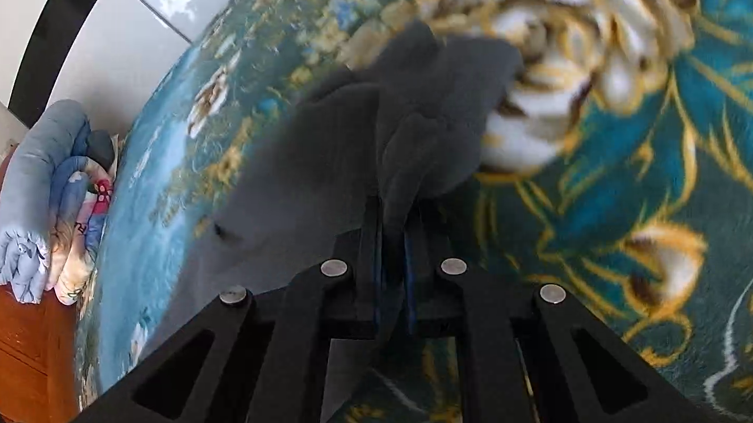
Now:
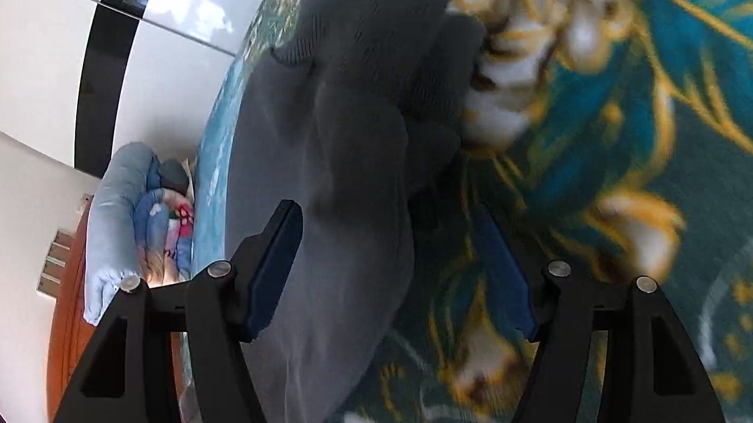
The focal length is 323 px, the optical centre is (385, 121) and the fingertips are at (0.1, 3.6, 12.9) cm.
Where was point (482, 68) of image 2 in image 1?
[510, 96]
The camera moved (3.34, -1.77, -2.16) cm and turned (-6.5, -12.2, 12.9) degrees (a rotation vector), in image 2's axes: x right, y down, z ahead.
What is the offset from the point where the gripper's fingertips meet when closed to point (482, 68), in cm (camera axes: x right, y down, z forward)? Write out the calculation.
In image 1: (510, 96)
Lens distortion: small
With the camera's turn undone = (510, 96) rotated by (6.5, 12.2, -12.9) degrees = (586, 14)
Parallax in x = 586 − 482 = 104 px
Pixels from centre = 586 − 385 = 201 px
Depth = (focal length × move right − pixels from centre × move ahead) ÷ parallax = (323 × 3.34 − 201 × (-2.16)) ÷ 104 = (1078.82 − (-434.16)) ÷ 104 = 1512.98 ÷ 104 = 14.5 cm
Right of the camera ≈ 4.5 cm
Down from the camera ≈ -2.5 cm
From the fingertips = (right, down, depth) − fingertips = (4.5, -2.5, 14.5) − (0.1, 3.6, 12.9) = (4.4, -6.1, 1.6) cm
Between the fingers? no
